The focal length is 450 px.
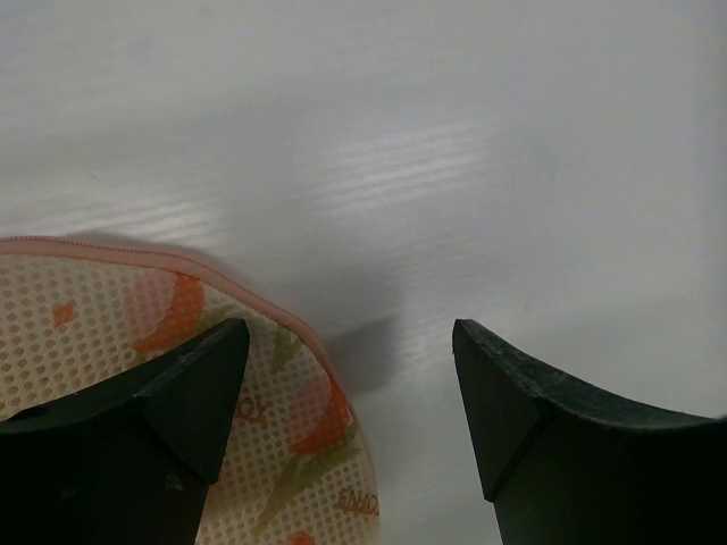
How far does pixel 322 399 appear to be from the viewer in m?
0.153

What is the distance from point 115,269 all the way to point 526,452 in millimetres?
128

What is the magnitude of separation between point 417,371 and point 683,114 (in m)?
0.165

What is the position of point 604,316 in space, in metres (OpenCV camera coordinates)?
(0.108, 0.017, 0.200)

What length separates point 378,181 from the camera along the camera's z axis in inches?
6.70

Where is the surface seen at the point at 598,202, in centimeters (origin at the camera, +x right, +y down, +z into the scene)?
(10.1, -3.3, 19.2)

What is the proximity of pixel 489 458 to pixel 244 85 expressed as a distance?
0.142m

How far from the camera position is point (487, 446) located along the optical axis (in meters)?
0.112

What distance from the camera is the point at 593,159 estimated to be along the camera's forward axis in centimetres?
18.9

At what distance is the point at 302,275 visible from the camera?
6.61 inches

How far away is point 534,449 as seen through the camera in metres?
0.082

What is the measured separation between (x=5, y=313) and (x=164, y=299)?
1.74 inches

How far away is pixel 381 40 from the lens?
0.164 meters

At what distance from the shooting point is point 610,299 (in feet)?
0.654

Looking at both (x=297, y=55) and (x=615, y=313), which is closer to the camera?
(x=297, y=55)

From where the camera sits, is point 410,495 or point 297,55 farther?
point 410,495

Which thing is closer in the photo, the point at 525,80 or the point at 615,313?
the point at 525,80

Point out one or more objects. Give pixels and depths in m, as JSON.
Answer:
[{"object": "bag", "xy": [299, 445], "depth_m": 0.151}]
